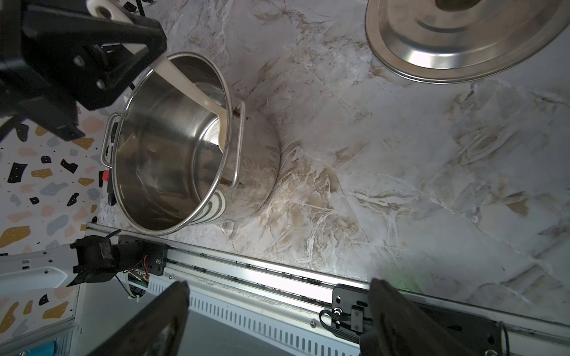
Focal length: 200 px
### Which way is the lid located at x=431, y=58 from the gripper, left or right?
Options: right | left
right

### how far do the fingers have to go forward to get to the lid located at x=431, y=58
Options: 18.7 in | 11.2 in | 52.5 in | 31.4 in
11.2 in

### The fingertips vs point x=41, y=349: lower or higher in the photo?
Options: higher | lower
higher

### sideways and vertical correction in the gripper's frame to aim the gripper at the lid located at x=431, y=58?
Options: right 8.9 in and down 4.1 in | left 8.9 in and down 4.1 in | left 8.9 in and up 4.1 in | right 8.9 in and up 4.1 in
right 8.9 in and up 4.1 in

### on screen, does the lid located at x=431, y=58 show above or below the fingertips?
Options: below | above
above

